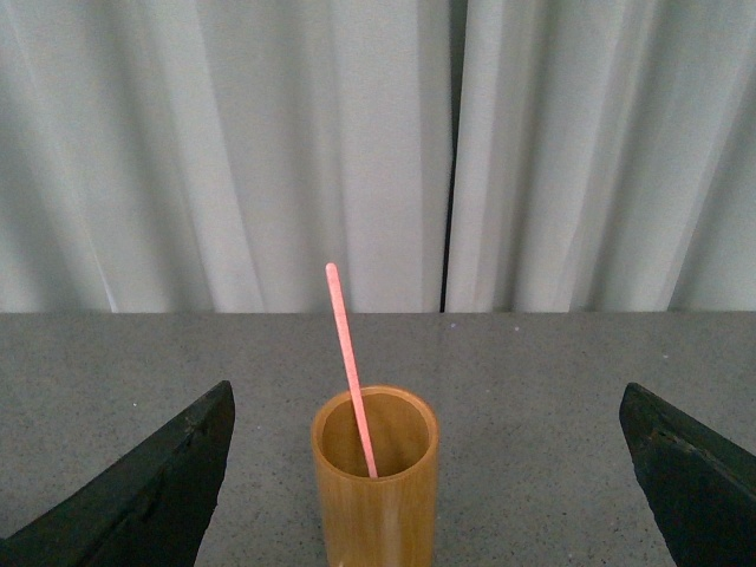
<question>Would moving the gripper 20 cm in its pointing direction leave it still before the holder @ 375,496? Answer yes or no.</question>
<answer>No.</answer>
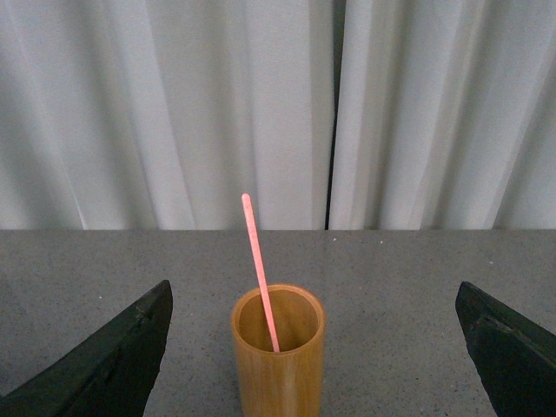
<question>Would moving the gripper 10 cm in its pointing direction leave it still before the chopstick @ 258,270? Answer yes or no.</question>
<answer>Yes.</answer>
